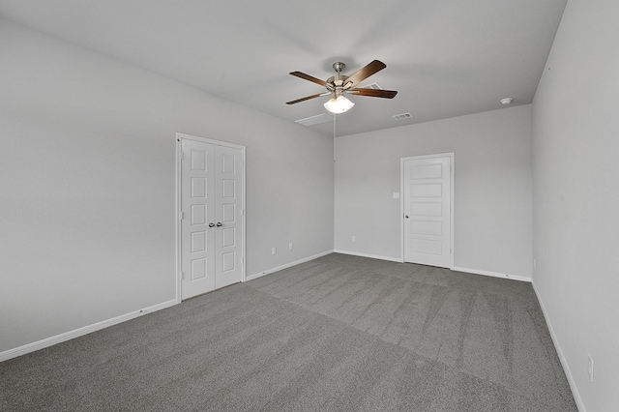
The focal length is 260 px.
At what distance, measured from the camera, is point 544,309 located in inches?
118

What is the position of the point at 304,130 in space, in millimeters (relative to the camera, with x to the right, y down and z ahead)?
(-113, -1612, 5480)

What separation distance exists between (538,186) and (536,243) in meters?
0.84

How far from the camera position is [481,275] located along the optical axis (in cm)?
455

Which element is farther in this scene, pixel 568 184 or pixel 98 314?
pixel 98 314

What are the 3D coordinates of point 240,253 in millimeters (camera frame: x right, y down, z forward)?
(-1132, 783, 4223)

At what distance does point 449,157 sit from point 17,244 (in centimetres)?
597

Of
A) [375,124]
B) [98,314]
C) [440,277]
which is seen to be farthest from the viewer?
[375,124]

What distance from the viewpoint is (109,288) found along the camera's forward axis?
9.21 ft

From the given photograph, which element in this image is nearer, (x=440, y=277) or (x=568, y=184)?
(x=568, y=184)

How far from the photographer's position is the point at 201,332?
2.68 meters

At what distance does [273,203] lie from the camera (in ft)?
15.8

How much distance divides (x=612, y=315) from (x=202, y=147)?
13.3ft

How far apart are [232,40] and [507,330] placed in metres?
4.01

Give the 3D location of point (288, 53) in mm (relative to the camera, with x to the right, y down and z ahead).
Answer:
(-218, -1598, 2707)

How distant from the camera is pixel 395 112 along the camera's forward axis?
4.52m

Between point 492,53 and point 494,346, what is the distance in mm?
2913

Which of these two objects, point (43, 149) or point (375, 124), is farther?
point (375, 124)

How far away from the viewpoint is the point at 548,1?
198 cm

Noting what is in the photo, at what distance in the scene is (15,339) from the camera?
227 cm

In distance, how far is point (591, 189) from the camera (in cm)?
152

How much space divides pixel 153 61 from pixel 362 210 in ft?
15.2

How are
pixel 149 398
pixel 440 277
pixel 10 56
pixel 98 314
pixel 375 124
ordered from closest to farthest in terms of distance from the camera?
pixel 149 398 < pixel 10 56 < pixel 98 314 < pixel 440 277 < pixel 375 124
